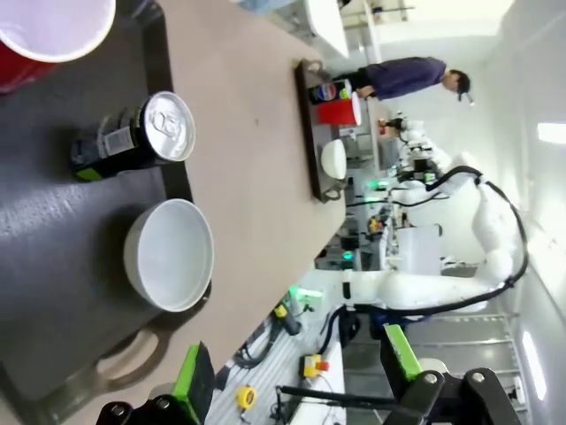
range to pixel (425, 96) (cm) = 272.5
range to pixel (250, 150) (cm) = 53.7
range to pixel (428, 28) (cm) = 225.6
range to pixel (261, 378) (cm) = 86.6
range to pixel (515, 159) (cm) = 246.8
